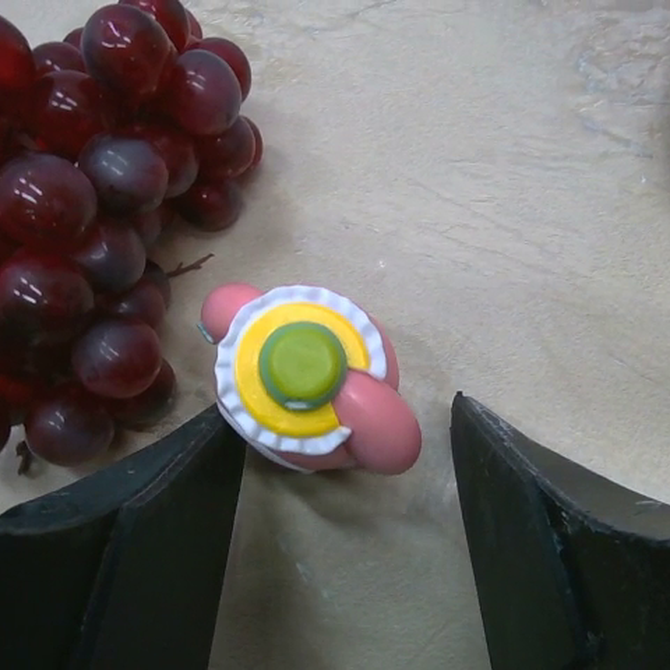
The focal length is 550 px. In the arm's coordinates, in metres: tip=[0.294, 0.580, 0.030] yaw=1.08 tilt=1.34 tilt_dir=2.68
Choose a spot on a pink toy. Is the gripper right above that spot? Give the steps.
Pink toy: at (307, 369)
Spot straight below the gripper: (346, 409)
Gap right in the image ≈ -0.001 m
Gap up in the image ≈ -0.009 m, ignoring height (the point only appears above the landing spot because of the viewpoint)
Image right, in the arm's axes = (cos(yaw), sin(yaw)) = (cos(1.08), sin(1.08)) = (0.471, 0.882)
Image up, in the arm's axes = (-sin(yaw), cos(yaw)) = (-0.882, 0.471)
Move = gap right × image right + gap up × image up = -0.001 × (0.471, 0.882) + (-0.009) × (-0.882, 0.471) = (0.007, -0.005) m
Target = tip + move = (0.294, 0.580) + (0.007, -0.005) = (0.301, 0.575) m
Length of the move = √(0.007² + (-0.005)²) = 0.009 m
Lined up (within 0.02 m)? 0.009 < 0.02, so yes
